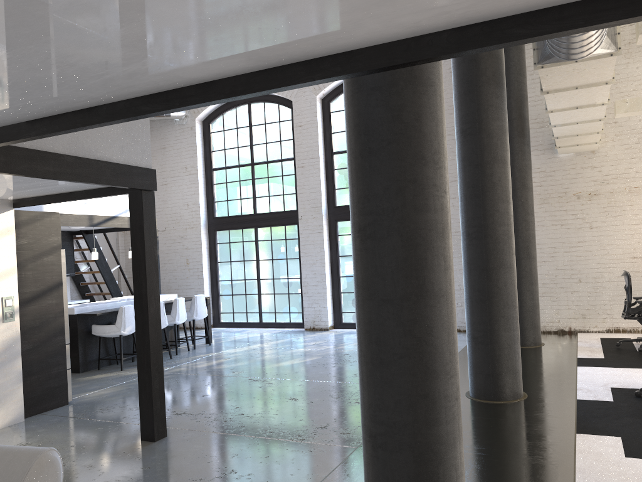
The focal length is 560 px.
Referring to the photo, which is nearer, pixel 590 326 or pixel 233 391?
pixel 233 391

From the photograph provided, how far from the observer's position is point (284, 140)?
39.1 ft

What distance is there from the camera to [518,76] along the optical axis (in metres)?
8.34

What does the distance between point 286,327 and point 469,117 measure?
736 cm

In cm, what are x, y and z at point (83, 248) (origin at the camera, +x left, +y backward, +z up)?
(495, -1156, 2)

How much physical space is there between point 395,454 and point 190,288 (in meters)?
10.5

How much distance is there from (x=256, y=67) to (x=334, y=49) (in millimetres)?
332

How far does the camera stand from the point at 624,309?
793 cm

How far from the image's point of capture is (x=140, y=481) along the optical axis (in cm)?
399

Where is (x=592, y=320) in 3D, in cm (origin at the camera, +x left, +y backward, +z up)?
(-449, -920, -117)

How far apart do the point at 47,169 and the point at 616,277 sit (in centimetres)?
851

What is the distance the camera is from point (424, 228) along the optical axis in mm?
2721

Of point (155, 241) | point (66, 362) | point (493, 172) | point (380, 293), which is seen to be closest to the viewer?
point (380, 293)

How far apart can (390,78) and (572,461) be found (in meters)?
2.99

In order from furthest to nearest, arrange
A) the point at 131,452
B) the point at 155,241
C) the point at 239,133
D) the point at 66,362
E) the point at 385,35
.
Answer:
the point at 239,133, the point at 66,362, the point at 155,241, the point at 131,452, the point at 385,35

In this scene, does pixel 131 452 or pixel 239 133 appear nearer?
pixel 131 452

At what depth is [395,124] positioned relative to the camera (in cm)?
271

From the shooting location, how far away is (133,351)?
8.80m

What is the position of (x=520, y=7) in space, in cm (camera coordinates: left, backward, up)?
(-61, -172, 75)

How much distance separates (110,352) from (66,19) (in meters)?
7.81

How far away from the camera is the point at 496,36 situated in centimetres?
179

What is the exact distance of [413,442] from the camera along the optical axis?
8.87 feet

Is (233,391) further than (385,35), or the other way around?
(233,391)
